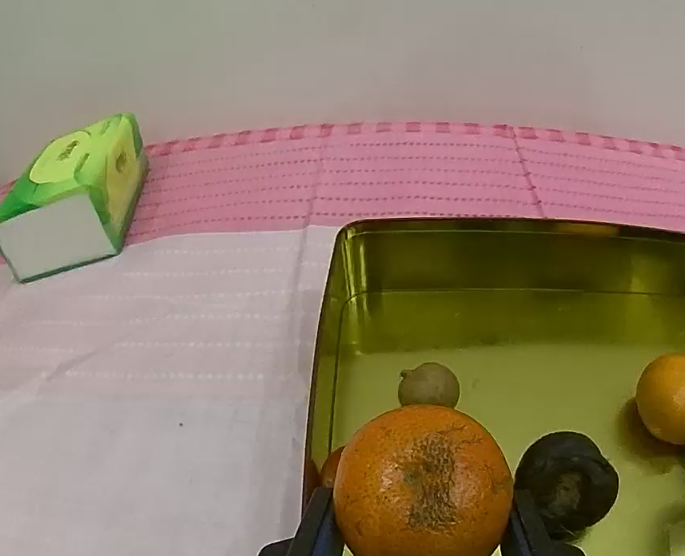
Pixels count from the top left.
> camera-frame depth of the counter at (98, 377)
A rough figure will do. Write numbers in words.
twenty-five centimetres
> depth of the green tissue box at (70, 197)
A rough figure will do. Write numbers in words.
thirty centimetres
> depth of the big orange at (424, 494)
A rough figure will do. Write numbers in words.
nine centimetres
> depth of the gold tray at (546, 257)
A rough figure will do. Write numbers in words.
twenty-four centimetres
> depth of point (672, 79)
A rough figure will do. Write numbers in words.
thirty-five centimetres
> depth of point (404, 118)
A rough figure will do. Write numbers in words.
forty-three centimetres
